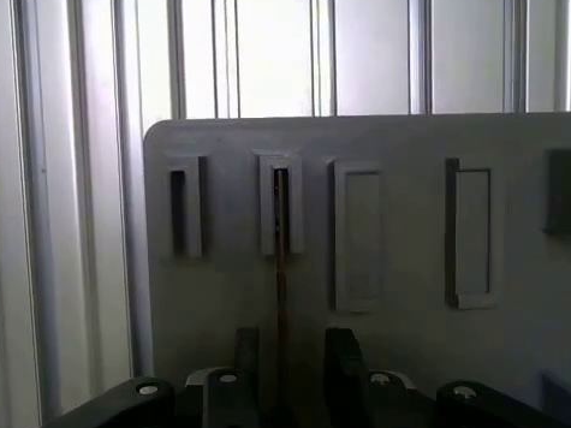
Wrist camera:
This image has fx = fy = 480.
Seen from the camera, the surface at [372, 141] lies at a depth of 18.6 centimeters.
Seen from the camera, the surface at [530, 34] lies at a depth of 19.7 centimeters.
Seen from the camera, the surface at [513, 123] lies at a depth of 19.1 centimeters.
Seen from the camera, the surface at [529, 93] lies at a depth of 19.9 centimeters.
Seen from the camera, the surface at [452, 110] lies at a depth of 19.6 centimeters.
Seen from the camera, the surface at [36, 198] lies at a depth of 18.7 centimeters.
